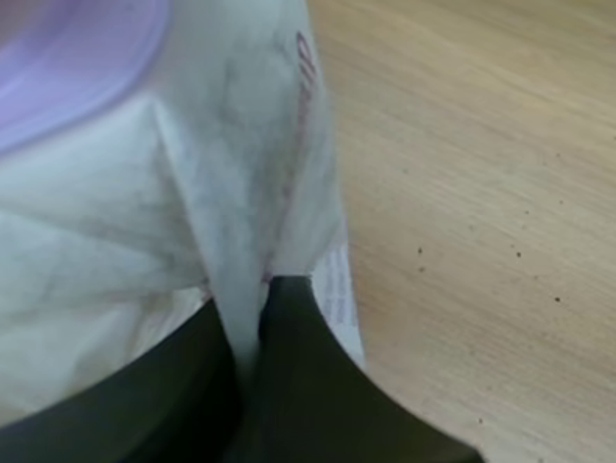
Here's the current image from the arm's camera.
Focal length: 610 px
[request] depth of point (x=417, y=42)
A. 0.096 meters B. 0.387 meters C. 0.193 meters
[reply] C. 0.193 meters
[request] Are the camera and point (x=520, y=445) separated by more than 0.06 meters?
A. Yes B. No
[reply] A. Yes
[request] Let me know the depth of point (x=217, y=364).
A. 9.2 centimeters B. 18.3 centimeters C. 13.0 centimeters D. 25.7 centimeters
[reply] A. 9.2 centimeters
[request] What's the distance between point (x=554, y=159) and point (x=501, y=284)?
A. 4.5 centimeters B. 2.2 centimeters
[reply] A. 4.5 centimeters
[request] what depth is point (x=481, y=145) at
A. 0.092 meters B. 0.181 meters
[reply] B. 0.181 meters
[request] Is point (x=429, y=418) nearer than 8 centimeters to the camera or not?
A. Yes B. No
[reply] B. No
